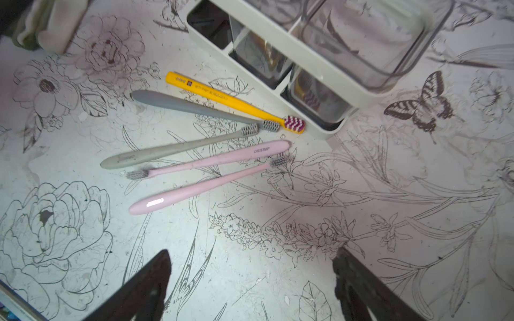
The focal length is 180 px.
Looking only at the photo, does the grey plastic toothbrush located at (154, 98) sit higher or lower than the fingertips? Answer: higher
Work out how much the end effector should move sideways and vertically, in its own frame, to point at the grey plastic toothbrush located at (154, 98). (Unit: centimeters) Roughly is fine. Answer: left by 12 centimeters, up by 5 centimeters
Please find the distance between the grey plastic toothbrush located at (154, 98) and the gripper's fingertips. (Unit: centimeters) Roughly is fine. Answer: 22 centimeters
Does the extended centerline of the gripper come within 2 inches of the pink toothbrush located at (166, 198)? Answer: no
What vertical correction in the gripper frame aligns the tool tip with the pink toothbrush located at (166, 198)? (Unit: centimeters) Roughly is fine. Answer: down by 4 centimeters
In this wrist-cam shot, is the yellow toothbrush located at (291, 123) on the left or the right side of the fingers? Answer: right
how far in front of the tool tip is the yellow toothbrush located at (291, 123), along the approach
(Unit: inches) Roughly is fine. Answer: 5 inches
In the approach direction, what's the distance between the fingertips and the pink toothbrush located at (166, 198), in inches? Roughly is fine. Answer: 4 inches
